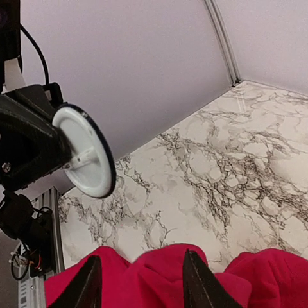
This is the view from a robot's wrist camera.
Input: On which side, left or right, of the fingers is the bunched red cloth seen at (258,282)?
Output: right
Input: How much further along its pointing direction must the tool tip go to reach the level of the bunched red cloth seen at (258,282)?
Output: ~4.4 cm
